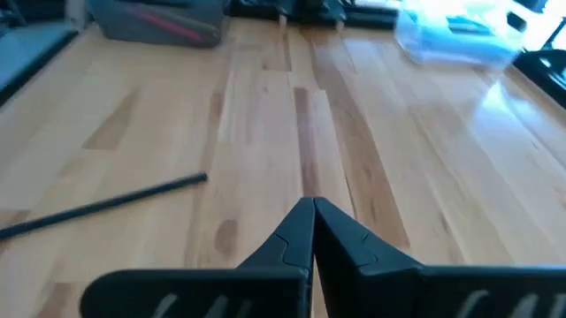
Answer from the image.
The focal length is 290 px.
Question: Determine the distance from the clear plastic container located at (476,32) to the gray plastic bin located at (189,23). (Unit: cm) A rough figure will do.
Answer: 44 cm

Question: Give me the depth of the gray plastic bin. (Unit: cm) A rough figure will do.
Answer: 40 cm

